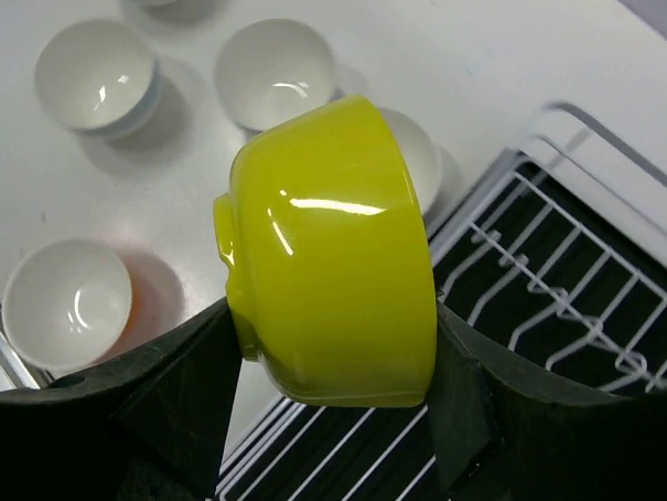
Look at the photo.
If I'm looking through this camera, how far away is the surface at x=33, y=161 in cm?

46.9 cm.

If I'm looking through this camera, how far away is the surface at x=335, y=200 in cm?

11.1 cm.

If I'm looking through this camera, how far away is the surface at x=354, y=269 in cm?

10.9 cm.

